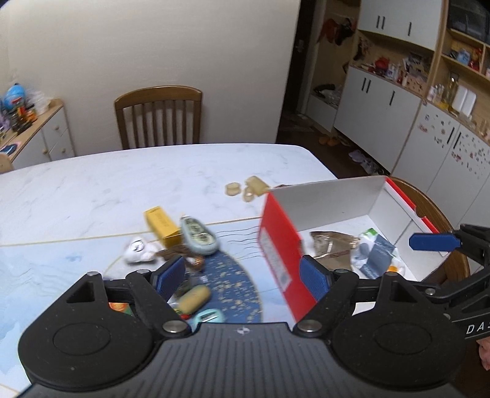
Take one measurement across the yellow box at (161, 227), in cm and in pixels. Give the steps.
Physical size ≈ 3.6 cm
Edges: (154, 233), (172, 220)
Size in the image = sqrt((172 - 154)^2 + (233 - 220)^2) = 22 px
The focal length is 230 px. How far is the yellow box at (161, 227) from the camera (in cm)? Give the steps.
Depth = focal length * physical size / size in the image = 230 * 3.6 / 22 = 37.6 cm
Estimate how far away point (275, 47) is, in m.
1.07
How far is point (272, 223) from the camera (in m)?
0.32
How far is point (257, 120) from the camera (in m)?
1.37
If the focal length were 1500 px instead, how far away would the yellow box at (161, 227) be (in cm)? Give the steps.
Depth = focal length * physical size / size in the image = 1500 * 3.6 / 22 = 245.5 cm
